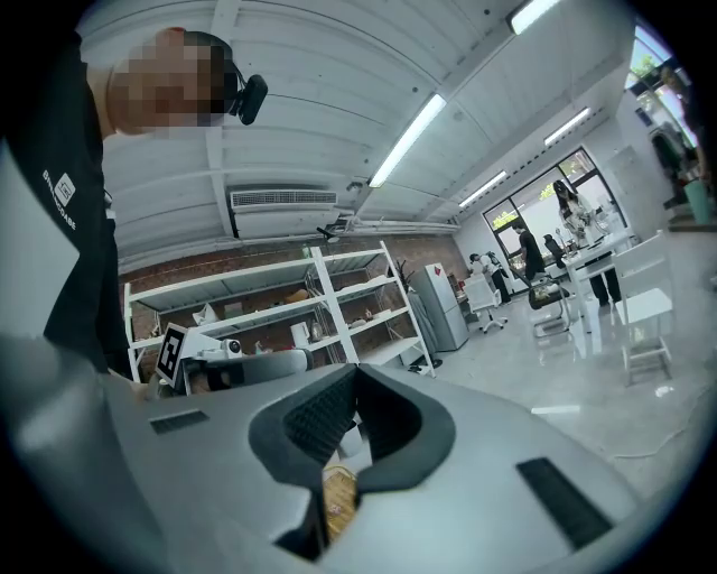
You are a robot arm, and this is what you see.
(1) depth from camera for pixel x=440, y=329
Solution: 258.4 cm
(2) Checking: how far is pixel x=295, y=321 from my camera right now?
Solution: 203.2 cm
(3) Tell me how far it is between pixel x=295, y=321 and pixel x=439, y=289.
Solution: 224.8 cm
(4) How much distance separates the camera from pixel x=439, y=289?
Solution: 263.7 cm
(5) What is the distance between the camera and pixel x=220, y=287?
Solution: 142.4 cm
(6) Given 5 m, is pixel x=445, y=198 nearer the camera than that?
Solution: Yes
